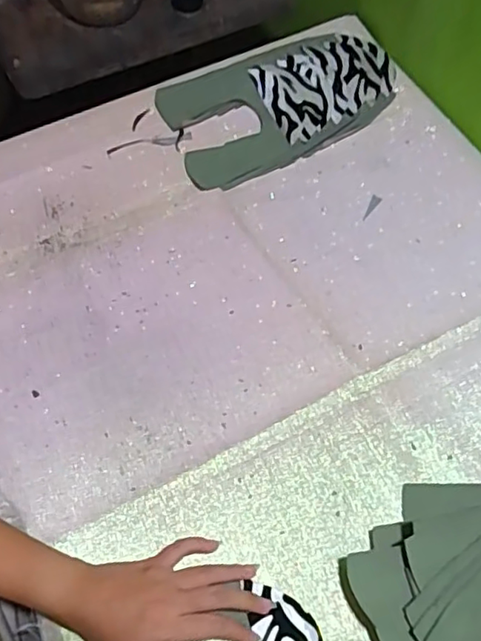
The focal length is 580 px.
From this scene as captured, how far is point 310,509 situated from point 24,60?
2.065 ft

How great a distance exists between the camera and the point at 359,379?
1.822 feet

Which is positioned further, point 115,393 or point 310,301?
point 310,301

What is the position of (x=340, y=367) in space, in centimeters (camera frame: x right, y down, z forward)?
(9.2, 4.8, 56.2)

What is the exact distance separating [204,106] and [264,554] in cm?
49.8

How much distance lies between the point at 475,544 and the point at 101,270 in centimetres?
41.5

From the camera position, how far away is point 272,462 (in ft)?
1.669

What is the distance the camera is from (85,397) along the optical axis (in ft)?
1.724

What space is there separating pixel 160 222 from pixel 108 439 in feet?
0.809

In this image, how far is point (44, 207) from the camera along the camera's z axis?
24.50 inches

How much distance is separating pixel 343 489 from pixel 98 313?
28.4cm

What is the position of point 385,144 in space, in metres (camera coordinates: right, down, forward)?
(0.161, -0.193, 0.705)

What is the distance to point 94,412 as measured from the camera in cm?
51.9

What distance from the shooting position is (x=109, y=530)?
0.469 metres

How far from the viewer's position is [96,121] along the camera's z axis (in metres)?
0.684

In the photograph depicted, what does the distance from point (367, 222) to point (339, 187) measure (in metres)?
0.055

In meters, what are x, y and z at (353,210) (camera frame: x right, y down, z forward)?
(0.118, -0.113, 0.656)

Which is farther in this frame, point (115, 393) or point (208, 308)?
point (208, 308)

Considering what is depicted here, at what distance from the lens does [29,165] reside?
2.110 ft

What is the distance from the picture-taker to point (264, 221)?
0.643m
